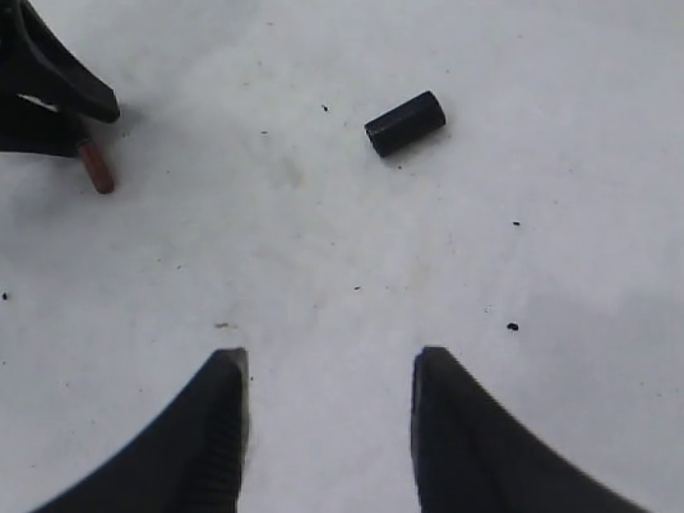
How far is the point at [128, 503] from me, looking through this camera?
roughly 7.0 cm
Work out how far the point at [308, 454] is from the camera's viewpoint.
roughly 26.2 cm
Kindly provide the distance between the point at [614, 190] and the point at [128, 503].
roughly 24.9 cm
